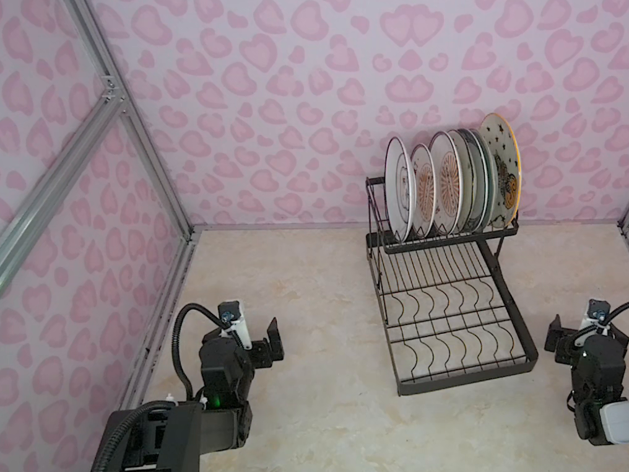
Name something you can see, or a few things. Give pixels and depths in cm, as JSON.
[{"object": "white plate dark green rim", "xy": [480, 213], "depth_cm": 84.1}, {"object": "cream plum blossom plate", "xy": [465, 217], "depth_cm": 83.7}, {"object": "white star cat plate", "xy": [509, 186], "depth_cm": 86.8}, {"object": "mint green flower plate", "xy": [481, 214], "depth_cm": 84.1}, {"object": "black wire dish rack", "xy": [453, 314], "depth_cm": 102.7}]
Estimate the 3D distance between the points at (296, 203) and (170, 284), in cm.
37.9
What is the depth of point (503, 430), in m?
0.888
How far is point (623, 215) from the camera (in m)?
1.244
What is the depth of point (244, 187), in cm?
117.7
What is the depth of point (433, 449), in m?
0.866
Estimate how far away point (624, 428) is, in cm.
68.1
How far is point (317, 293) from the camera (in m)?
1.097
